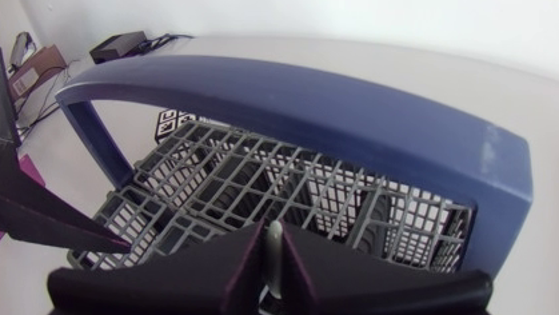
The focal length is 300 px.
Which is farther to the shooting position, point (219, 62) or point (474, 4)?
point (474, 4)

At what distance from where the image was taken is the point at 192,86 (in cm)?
7.1

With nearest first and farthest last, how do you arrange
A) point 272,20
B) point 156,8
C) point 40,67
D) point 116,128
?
point 116,128 < point 272,20 < point 156,8 < point 40,67

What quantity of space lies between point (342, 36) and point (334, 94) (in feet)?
1.86

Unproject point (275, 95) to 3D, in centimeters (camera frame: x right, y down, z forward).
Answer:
(-0.1, -1.3, 6.2)

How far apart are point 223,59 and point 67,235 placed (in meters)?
0.12

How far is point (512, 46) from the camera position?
373mm

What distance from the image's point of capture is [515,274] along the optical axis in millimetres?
190

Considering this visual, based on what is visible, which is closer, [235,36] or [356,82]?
[356,82]

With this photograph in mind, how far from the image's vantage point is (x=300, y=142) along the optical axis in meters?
0.06

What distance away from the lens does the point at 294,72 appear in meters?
0.07

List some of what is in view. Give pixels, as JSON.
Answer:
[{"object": "thin silvery utensil handle", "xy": [275, 230]}, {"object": "basket", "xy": [248, 178]}]

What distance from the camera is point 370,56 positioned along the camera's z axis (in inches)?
19.40

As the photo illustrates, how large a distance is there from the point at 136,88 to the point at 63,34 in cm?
188.5

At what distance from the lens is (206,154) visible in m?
0.21

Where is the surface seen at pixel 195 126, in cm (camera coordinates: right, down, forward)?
(-6.6, -2.5, 23.3)

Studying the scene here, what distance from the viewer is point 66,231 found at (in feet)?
0.38

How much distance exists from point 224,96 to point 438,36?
0.52m
